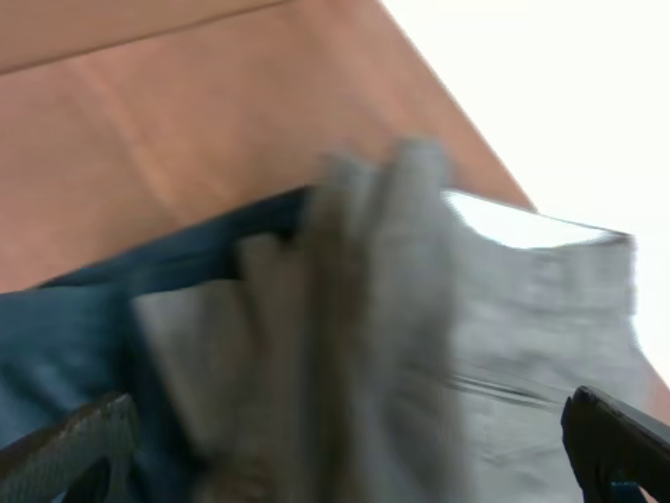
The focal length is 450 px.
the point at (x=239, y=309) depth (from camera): 0.309 m
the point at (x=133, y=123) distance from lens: 0.353 m
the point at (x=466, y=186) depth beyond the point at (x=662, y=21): 0.126 m
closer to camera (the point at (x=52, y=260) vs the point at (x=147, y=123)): the point at (x=52, y=260)
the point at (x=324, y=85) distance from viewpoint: 0.453 m
